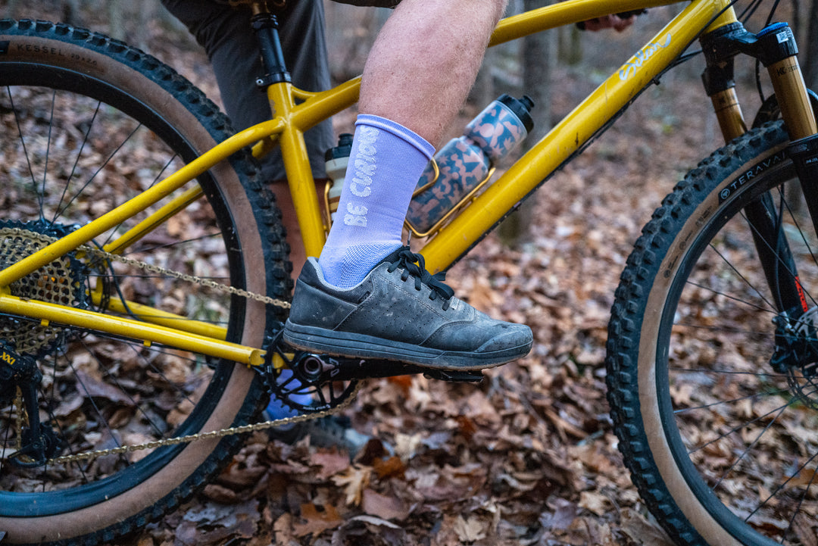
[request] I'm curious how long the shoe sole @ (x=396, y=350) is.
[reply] about 27.9 cm
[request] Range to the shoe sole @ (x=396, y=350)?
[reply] about 67.7 cm
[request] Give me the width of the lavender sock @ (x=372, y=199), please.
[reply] about 7.3 cm
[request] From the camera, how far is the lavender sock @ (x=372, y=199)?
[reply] about 65.8 cm
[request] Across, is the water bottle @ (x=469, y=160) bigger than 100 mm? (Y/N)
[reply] N
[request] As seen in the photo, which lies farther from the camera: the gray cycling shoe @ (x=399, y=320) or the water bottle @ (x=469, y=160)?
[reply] the water bottle
